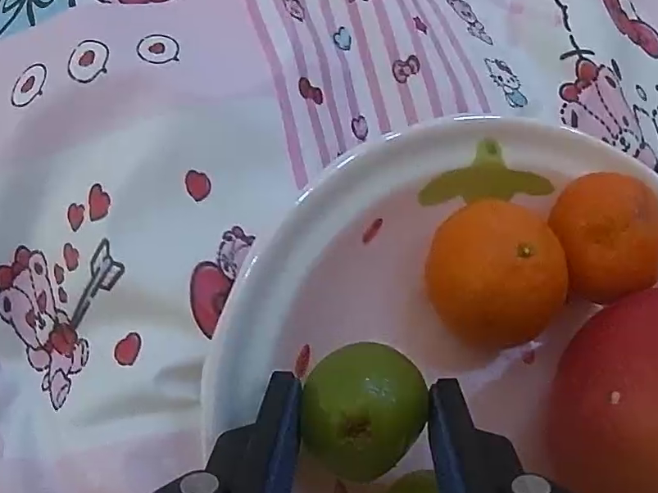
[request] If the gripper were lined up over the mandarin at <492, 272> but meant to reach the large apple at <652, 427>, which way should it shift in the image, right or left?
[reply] Right.
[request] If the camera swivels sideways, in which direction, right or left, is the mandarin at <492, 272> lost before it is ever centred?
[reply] Left.
